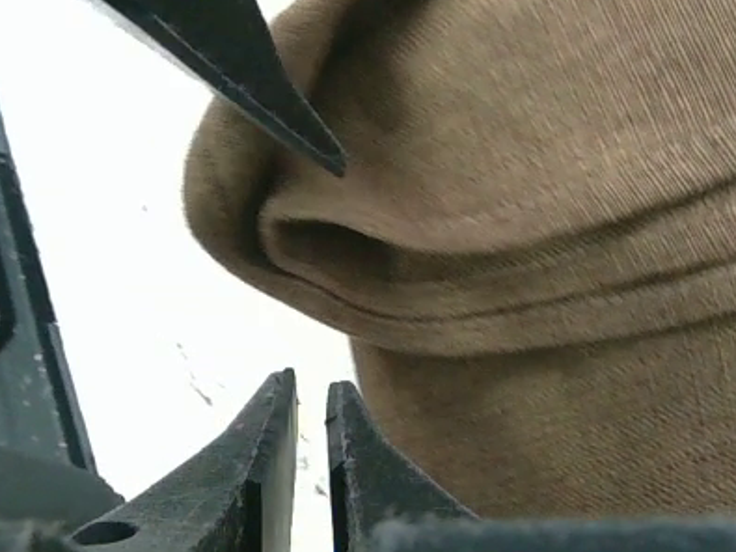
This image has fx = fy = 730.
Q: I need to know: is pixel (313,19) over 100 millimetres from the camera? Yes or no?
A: Yes
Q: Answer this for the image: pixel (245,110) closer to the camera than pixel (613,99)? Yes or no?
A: Yes
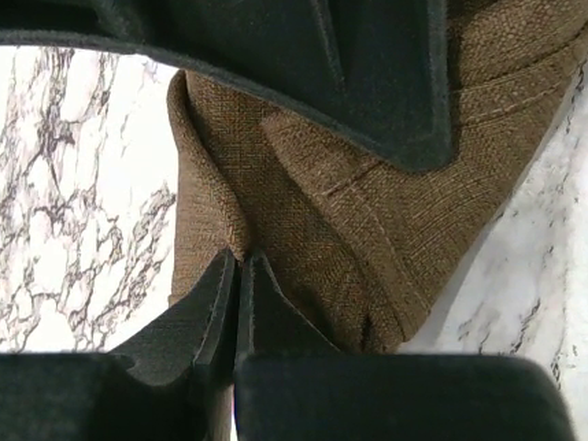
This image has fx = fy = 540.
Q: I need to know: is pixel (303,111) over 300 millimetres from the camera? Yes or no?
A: No
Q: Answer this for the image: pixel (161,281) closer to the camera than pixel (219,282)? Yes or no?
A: No
